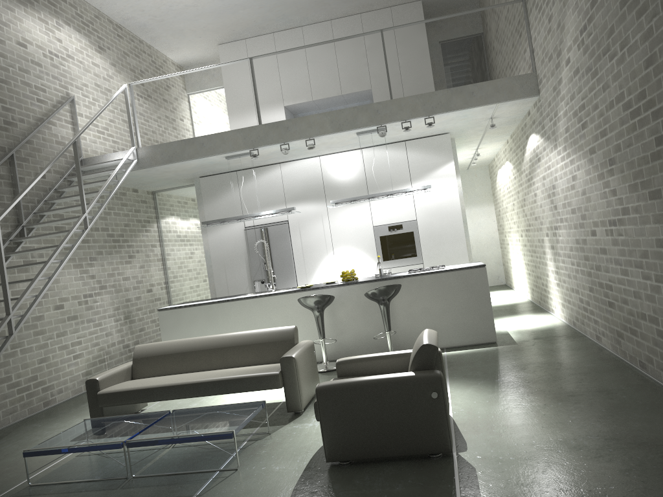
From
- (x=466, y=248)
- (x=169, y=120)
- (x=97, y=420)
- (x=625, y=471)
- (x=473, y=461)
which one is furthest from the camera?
(x=169, y=120)

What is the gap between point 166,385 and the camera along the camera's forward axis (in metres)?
5.28

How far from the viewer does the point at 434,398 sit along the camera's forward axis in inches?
143

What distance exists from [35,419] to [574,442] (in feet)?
19.0

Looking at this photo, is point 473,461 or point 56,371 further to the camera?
point 56,371

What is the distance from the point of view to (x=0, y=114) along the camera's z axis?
276 inches

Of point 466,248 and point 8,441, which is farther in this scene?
point 466,248

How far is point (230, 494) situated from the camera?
140 inches

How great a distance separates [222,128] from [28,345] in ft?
23.4

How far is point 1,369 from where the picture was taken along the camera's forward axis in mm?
6431

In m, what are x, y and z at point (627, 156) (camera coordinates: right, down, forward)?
(2.32, -0.72, 4.52)

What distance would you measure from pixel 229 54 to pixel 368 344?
7.33 metres

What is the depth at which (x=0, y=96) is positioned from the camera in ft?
23.1

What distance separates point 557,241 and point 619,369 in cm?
276

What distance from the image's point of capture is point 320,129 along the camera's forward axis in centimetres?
782

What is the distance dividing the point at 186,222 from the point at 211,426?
22.1 ft

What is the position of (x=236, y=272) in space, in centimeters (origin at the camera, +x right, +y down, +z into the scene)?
(-159, 40, 963)

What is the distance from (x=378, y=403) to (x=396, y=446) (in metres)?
0.29

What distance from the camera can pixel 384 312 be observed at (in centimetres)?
679

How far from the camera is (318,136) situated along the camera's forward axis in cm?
790

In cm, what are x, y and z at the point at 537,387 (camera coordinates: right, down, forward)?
(176, 118, 490)

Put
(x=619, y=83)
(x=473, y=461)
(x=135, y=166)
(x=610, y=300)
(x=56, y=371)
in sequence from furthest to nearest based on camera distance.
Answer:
(x=135, y=166)
(x=56, y=371)
(x=610, y=300)
(x=619, y=83)
(x=473, y=461)

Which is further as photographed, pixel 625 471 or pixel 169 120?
pixel 169 120
